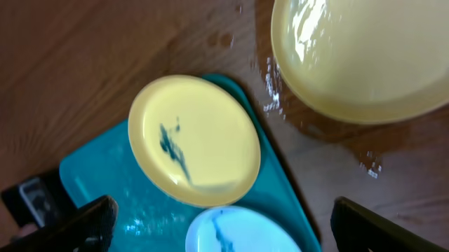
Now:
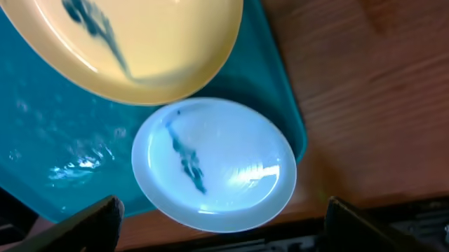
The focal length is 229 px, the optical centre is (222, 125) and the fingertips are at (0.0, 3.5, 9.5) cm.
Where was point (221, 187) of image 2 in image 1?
out of view
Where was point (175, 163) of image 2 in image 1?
[216, 249]
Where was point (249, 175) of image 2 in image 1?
out of view
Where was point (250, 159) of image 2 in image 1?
out of view
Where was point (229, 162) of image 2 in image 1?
out of view
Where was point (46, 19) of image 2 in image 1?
[150, 150]
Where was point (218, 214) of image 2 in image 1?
out of view
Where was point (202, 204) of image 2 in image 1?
out of view
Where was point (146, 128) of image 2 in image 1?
[198, 219]
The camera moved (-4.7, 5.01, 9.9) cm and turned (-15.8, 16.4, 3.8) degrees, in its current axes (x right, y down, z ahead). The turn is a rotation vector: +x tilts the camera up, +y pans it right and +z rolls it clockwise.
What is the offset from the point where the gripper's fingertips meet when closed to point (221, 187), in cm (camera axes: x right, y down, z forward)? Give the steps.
In image 1: out of view, so can't triangulate
Depth by eye ≈ 28.7 cm
Right of the camera = (x - centre x) · depth / focal length = (221 - 222) · 28.7 / 229 = -0.1 cm
Down from the camera = (y - centre y) · depth / focal length = (187 - 125) · 28.7 / 229 = 7.8 cm
From the fingertips = (right, down, depth) - fingertips = (-0.1, 7.8, 28.7) - (0.0, 3.5, 9.5) = (-0.1, 4.3, 19.2) cm
Is that point where the fingertips would close? no
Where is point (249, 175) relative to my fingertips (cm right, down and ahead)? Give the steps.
In image 1: out of view, so can't triangulate
Depth by eye ≈ 27.2 cm
Right of the camera = (x - centre x) · depth / focal length = (249 - 222) · 27.2 / 229 = 3.2 cm
Down from the camera = (y - centre y) · depth / focal length = (175 - 125) · 27.2 / 229 = 5.9 cm
From the fingertips = (right, down, depth) - fingertips = (3.2, 5.9, 27.2) - (0.0, 3.5, 9.5) = (3.2, 2.4, 17.7) cm
Is that point where the fingertips would close? no
